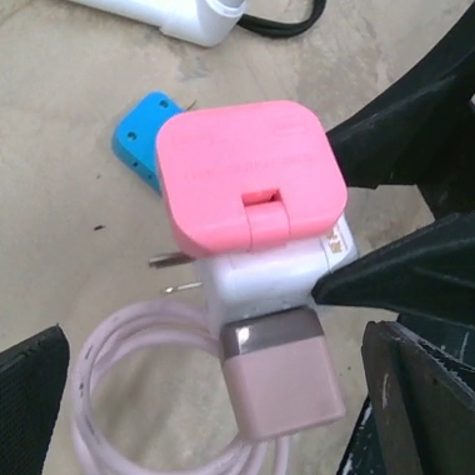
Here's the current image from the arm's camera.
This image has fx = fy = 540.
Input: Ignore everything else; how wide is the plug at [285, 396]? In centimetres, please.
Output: 4.0 cm
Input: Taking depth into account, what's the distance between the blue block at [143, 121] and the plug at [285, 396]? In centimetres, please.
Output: 22.4 cm
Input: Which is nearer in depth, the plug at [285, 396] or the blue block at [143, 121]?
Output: the plug
